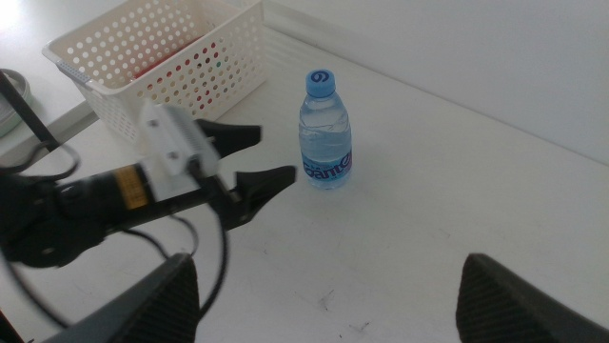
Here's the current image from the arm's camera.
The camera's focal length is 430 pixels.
(1) Quick sanity check: the point at x=343, y=87 more than 90 cm out from the camera?
Solution: nope
(2) Find the distance between the bottle @ x=326, y=132 and the camera.
Solution: 49.2 cm
(3) What is the true 3D distance from the bottle @ x=326, y=132 to the point at x=408, y=99?
Solution: 23.0 cm
